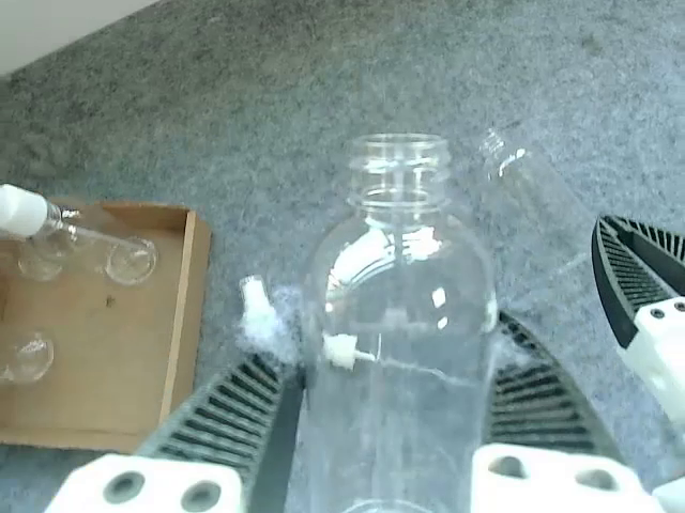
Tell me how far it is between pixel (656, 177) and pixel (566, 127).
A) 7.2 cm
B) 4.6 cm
A
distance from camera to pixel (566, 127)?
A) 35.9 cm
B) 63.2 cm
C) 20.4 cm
A
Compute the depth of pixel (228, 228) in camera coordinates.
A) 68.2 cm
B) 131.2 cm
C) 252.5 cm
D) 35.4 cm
D
